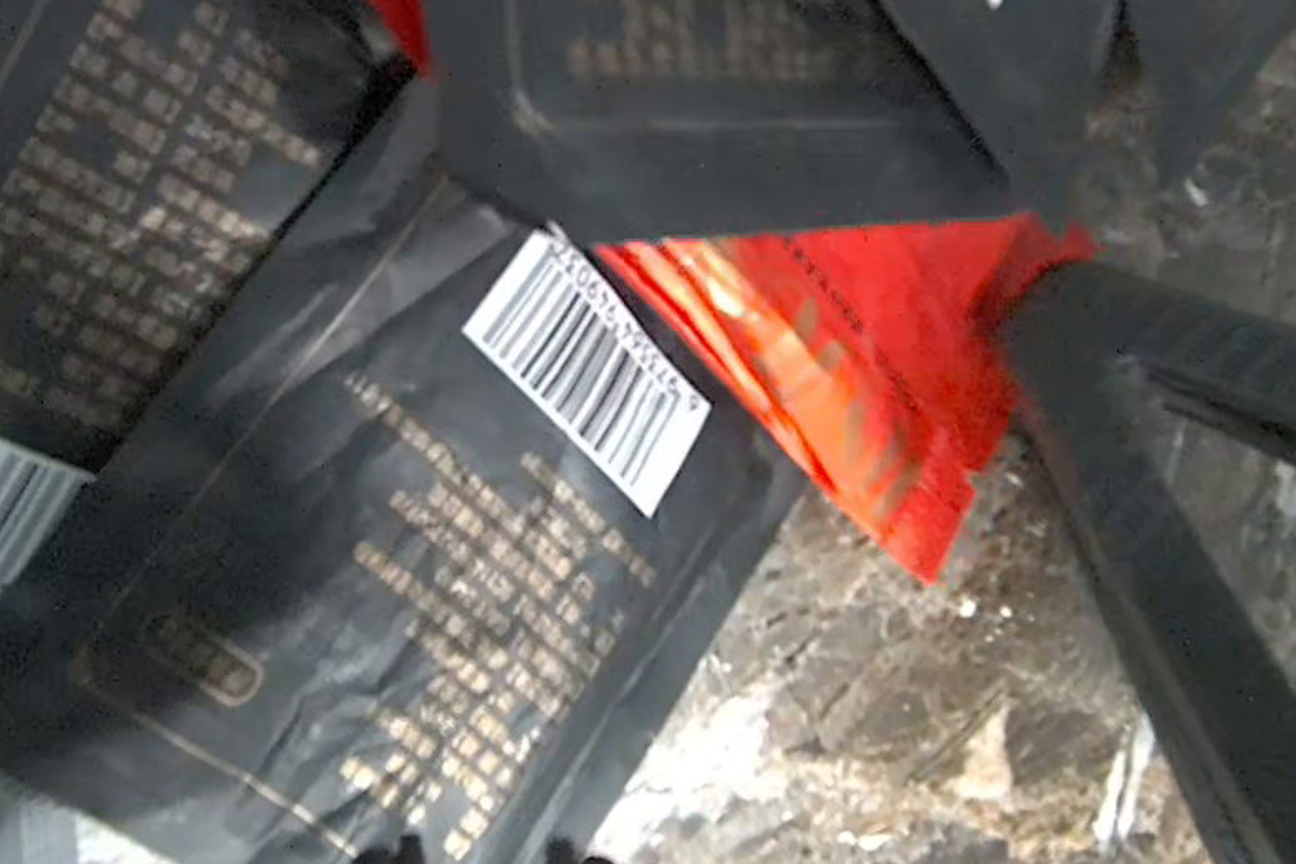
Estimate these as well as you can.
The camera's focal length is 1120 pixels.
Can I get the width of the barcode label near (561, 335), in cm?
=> 1.6 centimetres
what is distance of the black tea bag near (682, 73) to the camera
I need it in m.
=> 0.111 metres
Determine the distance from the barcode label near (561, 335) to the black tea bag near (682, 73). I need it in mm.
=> 34 millimetres
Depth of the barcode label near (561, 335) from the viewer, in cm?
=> 13.1 centimetres
